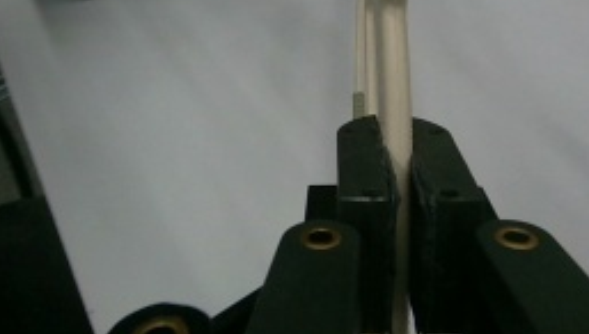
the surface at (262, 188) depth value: 10.1 inches
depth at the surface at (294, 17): 12.9 inches
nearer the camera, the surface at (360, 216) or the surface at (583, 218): the surface at (360, 216)
